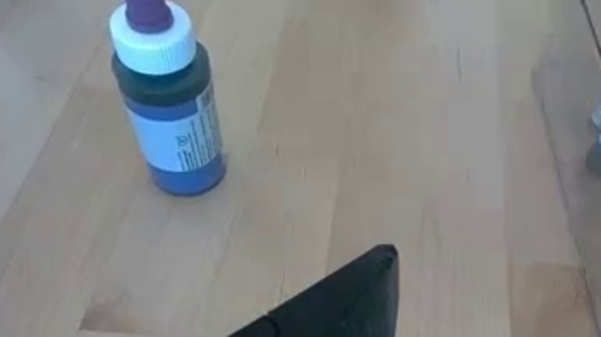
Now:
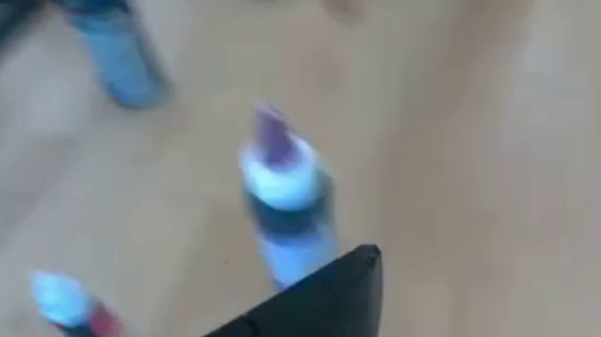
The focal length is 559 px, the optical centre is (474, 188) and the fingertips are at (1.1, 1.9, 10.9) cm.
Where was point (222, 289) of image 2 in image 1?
[84, 172]
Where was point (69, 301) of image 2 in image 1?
out of view
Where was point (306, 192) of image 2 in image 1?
[179, 56]
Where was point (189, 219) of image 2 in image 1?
[44, 96]
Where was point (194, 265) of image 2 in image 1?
[51, 146]
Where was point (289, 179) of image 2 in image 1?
[159, 41]
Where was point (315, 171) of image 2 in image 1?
[190, 35]
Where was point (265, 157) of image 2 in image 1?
[131, 14]
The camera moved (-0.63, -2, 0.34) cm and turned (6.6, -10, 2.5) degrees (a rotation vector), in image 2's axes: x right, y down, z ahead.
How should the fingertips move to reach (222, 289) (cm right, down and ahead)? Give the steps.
Same point in image 1: (84, 172)
Lens distortion: small
Without the rotation = (84, 172) rotated by (-6.6, 10, -2.5) degrees = (214, 249)
Shift in y = 249 - 289 = -40 px
Pixels from centre = 249 - 188 = 61 px
Depth = (focal length * move down - pixels from centre * move ahead) / shift = (559 * (-2) - 61 * 0.34) / (-40) = (-1118 - 20.74) / (-40) = -1138.74 / (-40) = 28.5 cm
Right of the camera = (x - centre x) * depth / focal length = (222 - 474) * 28.5 / 559 = -12.8 cm
Down from the camera = (y - centre y) * depth / focal length = (289 - 188) * 28.5 / 559 = 5.1 cm
From the fingertips = (right, down, depth) - fingertips = (-12.8, 5.1, 28.5) - (1.1, 1.9, 10.9) = (-13.9, 3.2, 17.6) cm
Between the fingers? no
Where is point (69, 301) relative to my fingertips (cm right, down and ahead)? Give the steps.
Same point in image 1: out of view, so can't triangulate
Estimated depth ≈ 23.3 cm
Right of the camera ≈ -17.1 cm
Down from the camera ≈ 4.8 cm
From the fingertips = (right, down, depth) - fingertips = (-17.1, 4.8, 23.3) - (1.1, 1.9, 10.9) = (-18.2, 2.9, 12.4) cm
Between the fingers? no
